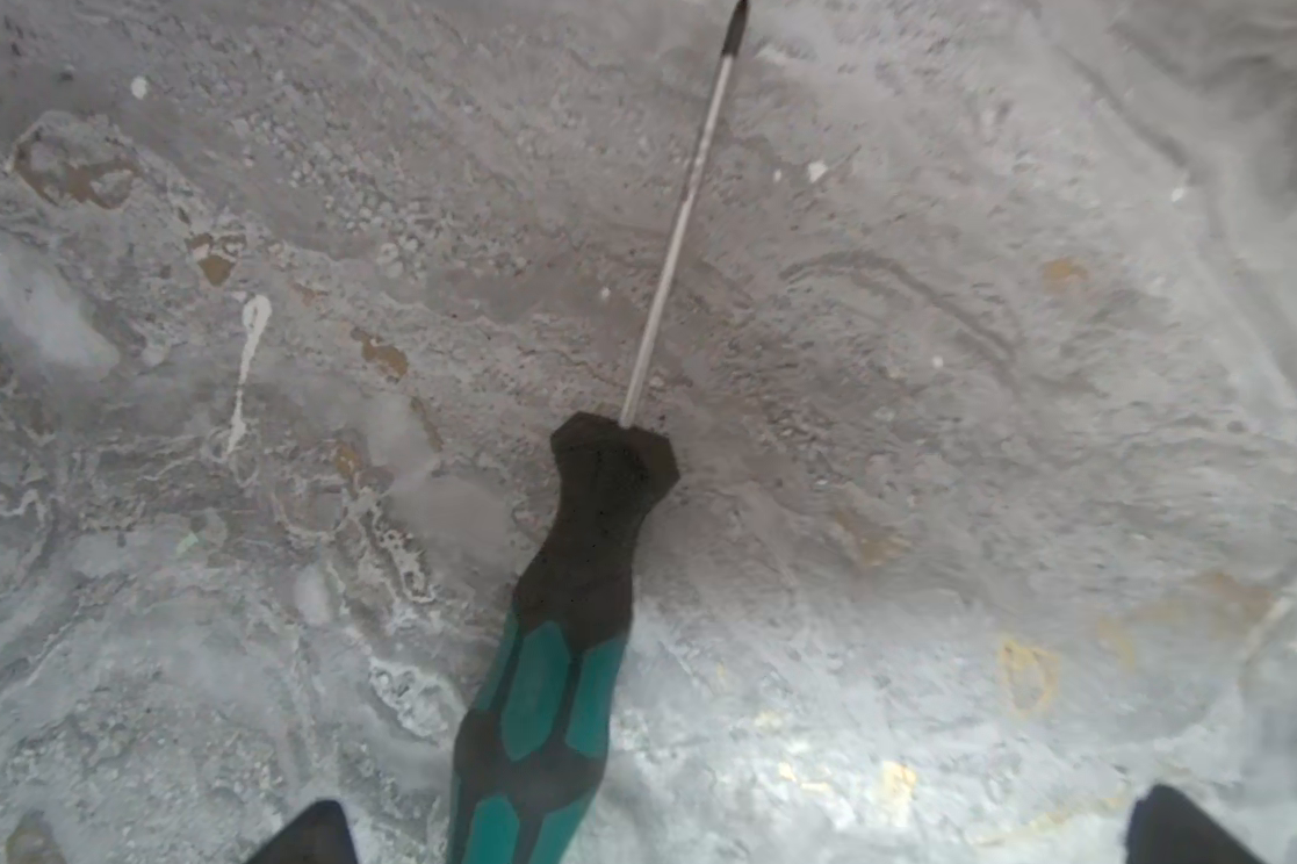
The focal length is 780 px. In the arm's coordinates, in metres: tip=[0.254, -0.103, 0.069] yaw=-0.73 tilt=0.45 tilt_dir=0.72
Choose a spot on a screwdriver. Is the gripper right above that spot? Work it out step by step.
Screwdriver: pixel (534, 726)
Where the gripper would land: (716, 659)
Gap right in the picture ≈ -0.031 m
Gap up in the picture ≈ -0.002 m
Picture right, in the arm's axes = (cos(yaw), sin(yaw)) = (cos(-0.73), sin(-0.73)) = (0.745, -0.667)
Picture up, in the arm's axes = (-sin(yaw), cos(yaw)) = (0.667, 0.745)
Move = gap right · picture right + gap up · picture up = -0.031 · (0.745, -0.667) + (-0.002) · (0.667, 0.745) = (-0.024, 0.019) m
Target = tip + move = (0.254, -0.103) + (-0.024, 0.019) = (0.230, -0.084) m
Length of the move = √((-0.024)² + 0.019²) = 0.031 m
Lined up (within 0.02 m)? 0.031 ≥ 0.02, so no
